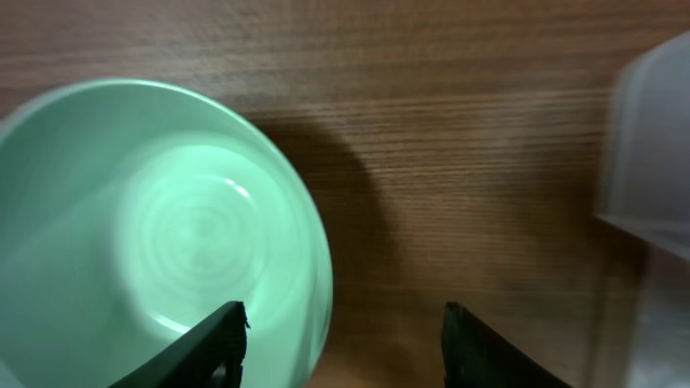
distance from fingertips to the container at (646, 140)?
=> approximately 134 millimetres
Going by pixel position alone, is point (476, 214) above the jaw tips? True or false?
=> true
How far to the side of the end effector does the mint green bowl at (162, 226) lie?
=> left by 78 millimetres
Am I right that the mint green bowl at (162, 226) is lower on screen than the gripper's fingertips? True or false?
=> false
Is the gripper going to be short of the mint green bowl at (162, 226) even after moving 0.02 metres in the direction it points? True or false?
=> true
